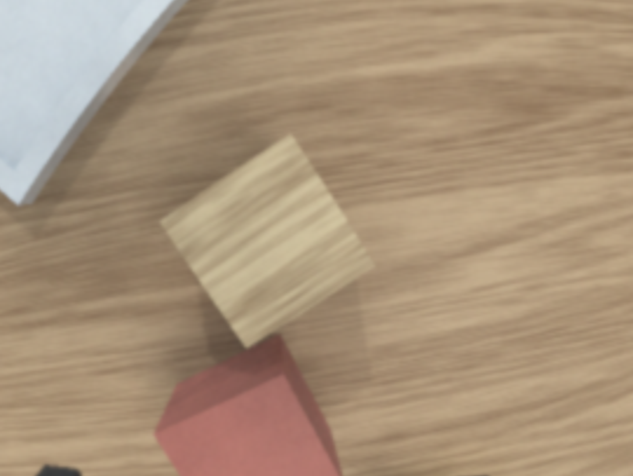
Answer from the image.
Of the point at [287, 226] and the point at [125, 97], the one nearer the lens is the point at [287, 226].
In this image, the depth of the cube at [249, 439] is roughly 12.8 centimeters.
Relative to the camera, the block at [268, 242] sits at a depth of 12.5 centimeters.
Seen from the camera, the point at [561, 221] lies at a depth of 17.1 centimeters.
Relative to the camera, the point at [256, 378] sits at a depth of 13.3 centimeters.
